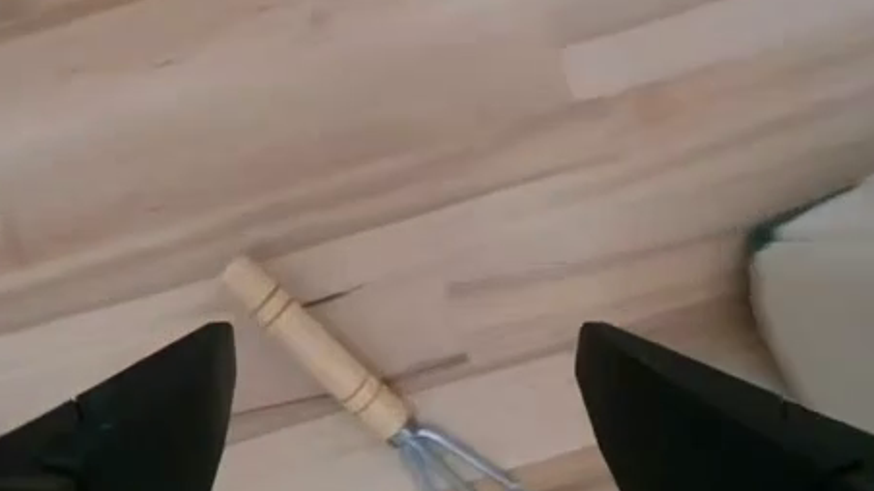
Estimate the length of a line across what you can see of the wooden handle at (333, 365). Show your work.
True size ~ 9.1 cm
Edges: (228, 266), (399, 428)
Apparent size = sqrt((399 - 228)**2 + (428 - 266)**2) = 236 px
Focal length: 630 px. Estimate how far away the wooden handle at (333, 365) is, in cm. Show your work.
Depth = focal length * true size / apparent size = 630 * 9.1 / 236 = 24.3 cm
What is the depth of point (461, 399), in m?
0.255
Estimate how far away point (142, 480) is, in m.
0.072
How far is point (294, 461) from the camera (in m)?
0.255
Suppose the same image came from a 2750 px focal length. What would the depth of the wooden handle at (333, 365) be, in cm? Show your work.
Depth = focal length * true size / apparent size = 2750 * 9.1 / 236 = 106.0 cm
